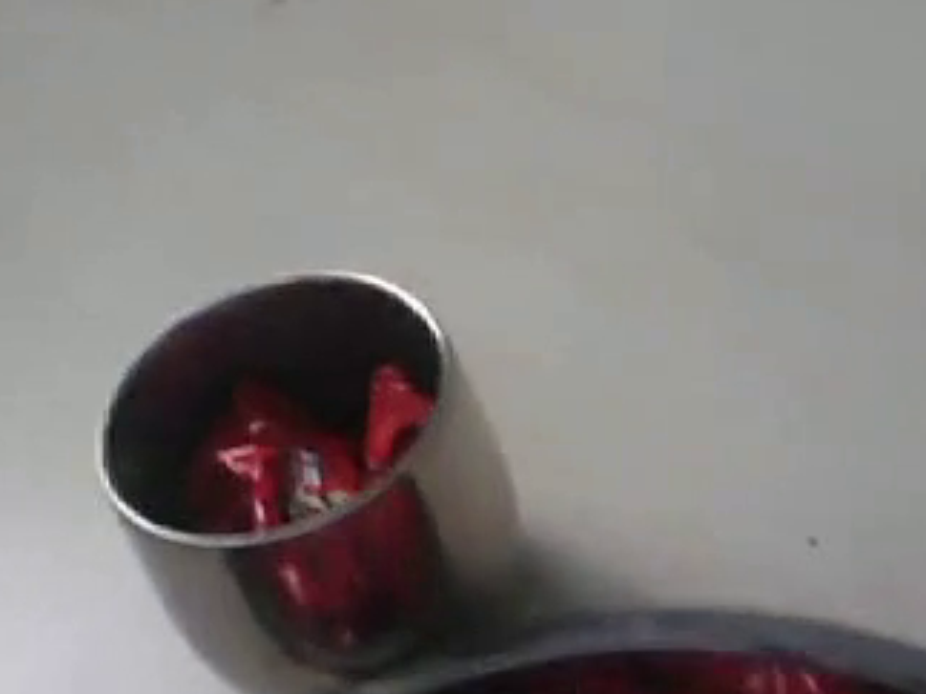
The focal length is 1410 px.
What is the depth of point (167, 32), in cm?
48.5
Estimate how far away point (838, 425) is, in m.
0.323
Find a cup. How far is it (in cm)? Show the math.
Position in the image: (296, 606)
Opposite edges: (221, 303), (399, 659)
Apparent span = √((399 − 221)² + (659 − 303)²) = 398 px
True span ≈ 7.8 cm
Depth = focal length × true span ÷ apparent span = 1410 × 7.8 ÷ 398 = 27.6 cm
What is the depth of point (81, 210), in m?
0.428
